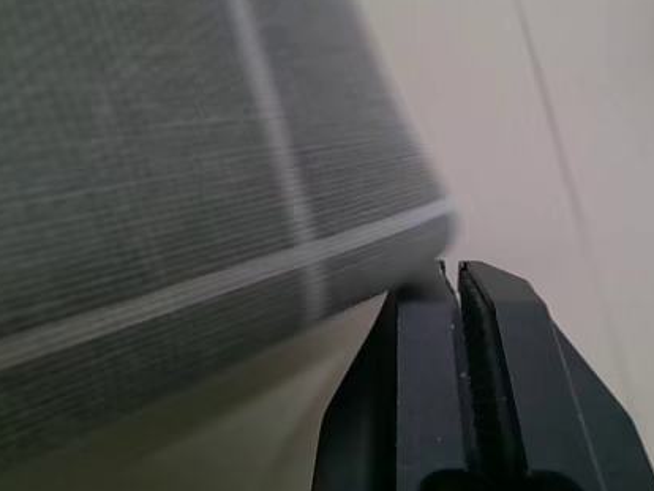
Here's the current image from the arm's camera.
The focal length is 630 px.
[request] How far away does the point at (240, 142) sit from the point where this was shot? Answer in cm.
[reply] 7.2cm
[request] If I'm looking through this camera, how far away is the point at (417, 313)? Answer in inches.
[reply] 2.8in
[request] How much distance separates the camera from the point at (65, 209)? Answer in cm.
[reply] 5.9cm
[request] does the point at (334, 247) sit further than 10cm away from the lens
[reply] Nope
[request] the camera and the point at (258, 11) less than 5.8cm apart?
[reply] Nope
